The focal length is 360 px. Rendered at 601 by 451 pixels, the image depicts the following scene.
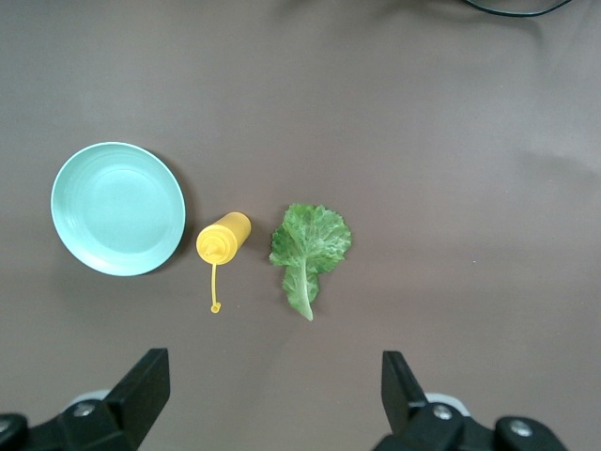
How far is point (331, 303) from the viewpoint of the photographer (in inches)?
22.94

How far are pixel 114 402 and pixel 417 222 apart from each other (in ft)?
1.67

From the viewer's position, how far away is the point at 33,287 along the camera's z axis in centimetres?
58.2

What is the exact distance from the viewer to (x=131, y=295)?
0.58m

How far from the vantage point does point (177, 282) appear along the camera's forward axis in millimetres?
578

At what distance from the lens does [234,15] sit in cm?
50.8

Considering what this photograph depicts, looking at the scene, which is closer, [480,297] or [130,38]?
[130,38]

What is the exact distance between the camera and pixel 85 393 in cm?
61.5

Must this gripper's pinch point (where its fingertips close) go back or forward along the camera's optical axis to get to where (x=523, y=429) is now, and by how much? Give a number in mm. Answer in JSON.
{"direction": "back", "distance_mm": 70}

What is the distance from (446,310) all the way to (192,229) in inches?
16.66

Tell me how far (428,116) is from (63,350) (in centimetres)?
69.4

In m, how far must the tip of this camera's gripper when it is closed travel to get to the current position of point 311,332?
0.44

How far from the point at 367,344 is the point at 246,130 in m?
0.39

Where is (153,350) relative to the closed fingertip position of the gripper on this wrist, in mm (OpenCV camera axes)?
(-50, -10, -18)

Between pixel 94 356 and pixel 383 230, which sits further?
pixel 94 356

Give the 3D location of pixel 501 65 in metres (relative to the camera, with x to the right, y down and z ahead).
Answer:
(0.286, -0.232, 0.517)

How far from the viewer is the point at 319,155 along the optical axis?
54.2cm

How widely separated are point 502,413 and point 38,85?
90.6 cm

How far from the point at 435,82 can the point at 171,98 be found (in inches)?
15.12

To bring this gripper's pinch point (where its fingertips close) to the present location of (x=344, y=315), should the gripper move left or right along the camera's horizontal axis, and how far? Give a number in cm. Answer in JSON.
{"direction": "right", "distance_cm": 7.8}

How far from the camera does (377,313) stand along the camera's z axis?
0.58 metres

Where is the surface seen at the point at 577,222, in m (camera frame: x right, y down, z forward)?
(0.424, -0.007, 0.557)

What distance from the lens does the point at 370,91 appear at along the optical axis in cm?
52.5

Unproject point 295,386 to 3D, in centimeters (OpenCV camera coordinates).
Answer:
(-1.3, 26.9, 60.9)
